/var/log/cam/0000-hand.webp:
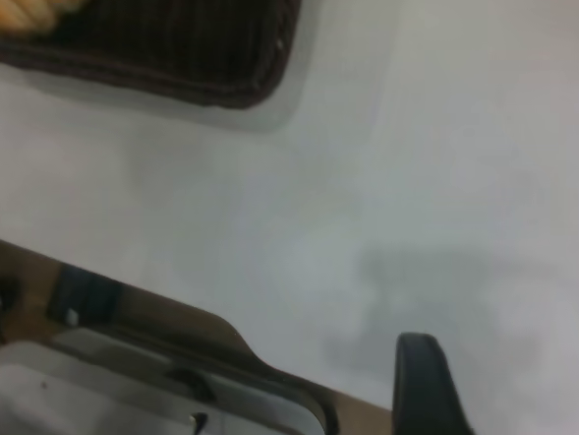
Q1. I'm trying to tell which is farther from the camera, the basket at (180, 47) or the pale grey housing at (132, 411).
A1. The pale grey housing.

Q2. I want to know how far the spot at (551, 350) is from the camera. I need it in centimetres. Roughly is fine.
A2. 47cm.

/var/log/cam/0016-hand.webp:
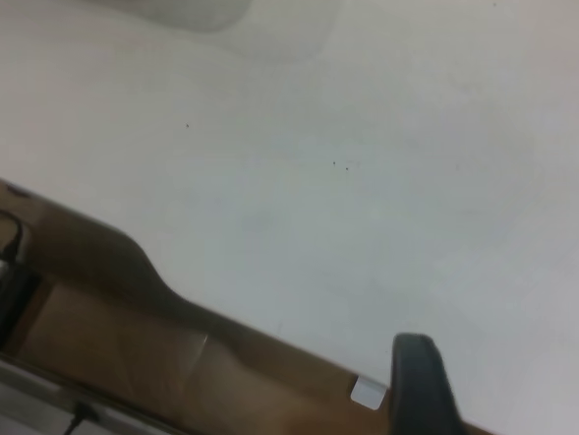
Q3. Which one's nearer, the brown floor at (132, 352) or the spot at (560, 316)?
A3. The spot at (560, 316).

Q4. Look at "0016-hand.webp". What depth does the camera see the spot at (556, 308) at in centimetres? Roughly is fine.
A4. 40cm.

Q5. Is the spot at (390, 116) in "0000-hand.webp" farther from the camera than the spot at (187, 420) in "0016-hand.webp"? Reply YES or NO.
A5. NO.

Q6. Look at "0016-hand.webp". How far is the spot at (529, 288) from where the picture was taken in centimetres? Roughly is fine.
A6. 41cm.

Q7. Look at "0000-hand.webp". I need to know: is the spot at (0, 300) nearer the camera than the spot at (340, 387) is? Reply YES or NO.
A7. NO.

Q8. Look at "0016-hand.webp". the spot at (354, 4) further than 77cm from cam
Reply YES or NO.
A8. NO.

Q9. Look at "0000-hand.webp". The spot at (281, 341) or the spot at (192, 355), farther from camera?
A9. The spot at (192, 355).

